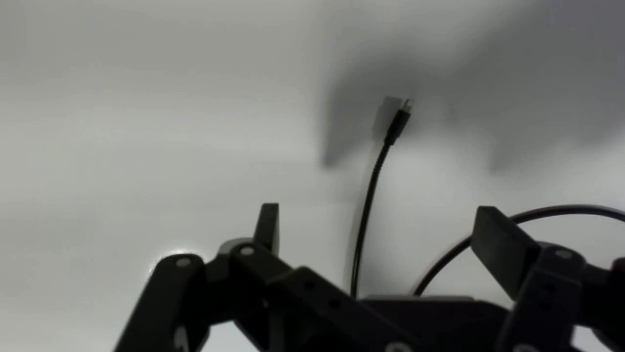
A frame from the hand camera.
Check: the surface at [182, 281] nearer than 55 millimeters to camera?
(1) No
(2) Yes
(1)
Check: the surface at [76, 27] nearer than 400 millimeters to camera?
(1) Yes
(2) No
(1)
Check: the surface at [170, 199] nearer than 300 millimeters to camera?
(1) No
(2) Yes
(2)
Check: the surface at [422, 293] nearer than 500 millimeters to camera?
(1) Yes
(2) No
(1)
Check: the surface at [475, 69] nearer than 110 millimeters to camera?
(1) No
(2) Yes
(1)
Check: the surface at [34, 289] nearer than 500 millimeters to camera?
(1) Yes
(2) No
(1)
